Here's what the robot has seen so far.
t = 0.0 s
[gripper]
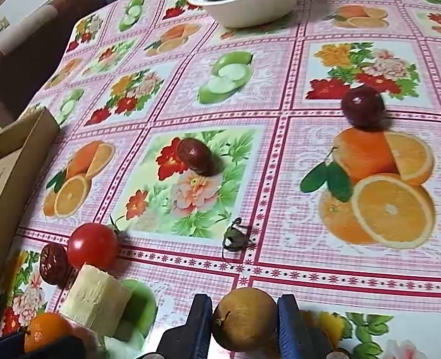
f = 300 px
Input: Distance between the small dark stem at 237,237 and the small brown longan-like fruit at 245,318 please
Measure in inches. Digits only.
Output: 2.3
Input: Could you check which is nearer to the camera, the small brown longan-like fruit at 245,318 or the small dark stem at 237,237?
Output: small brown longan-like fruit
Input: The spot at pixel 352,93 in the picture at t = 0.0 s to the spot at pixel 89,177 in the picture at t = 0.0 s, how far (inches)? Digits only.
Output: 8.6
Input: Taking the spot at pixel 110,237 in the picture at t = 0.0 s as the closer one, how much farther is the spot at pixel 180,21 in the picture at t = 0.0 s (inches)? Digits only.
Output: 10.0
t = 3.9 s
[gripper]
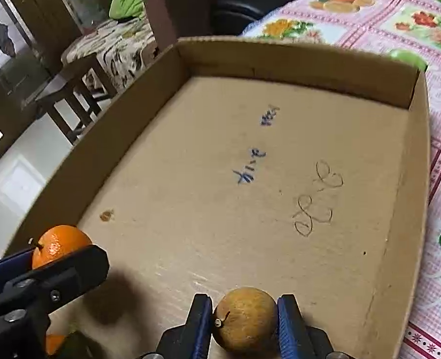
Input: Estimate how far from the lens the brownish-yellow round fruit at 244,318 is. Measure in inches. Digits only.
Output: 3.9
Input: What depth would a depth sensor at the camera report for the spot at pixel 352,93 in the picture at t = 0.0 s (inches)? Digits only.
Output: 7.0
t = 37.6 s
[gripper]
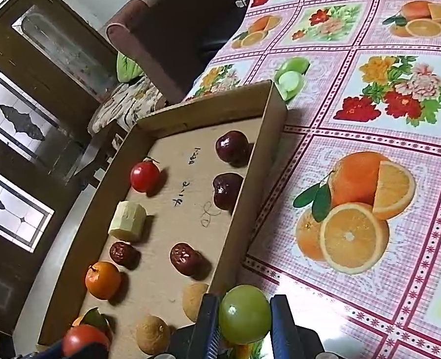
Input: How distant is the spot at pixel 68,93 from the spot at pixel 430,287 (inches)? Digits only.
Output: 129.5
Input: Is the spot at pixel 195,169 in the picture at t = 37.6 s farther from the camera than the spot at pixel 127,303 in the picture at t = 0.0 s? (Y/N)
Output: Y
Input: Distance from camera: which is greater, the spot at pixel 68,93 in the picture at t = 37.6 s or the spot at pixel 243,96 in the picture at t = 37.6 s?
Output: spot at pixel 68,93 in the picture at t = 37.6 s
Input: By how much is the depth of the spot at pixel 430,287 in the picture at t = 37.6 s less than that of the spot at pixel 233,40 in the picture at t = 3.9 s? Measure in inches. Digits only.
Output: 4.1
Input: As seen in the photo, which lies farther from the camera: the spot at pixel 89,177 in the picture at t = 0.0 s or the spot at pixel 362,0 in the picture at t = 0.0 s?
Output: spot at pixel 362,0 in the picture at t = 0.0 s
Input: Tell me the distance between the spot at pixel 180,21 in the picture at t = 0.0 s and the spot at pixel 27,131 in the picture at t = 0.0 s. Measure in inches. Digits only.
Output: 10.7
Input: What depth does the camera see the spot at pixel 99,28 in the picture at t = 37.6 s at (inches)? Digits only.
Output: 113.0
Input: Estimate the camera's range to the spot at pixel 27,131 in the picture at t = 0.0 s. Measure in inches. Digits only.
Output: 13.5
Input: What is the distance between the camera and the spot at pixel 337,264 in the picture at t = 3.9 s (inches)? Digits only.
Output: 5.3
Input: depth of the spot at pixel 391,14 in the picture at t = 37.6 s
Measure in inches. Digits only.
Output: 10.8
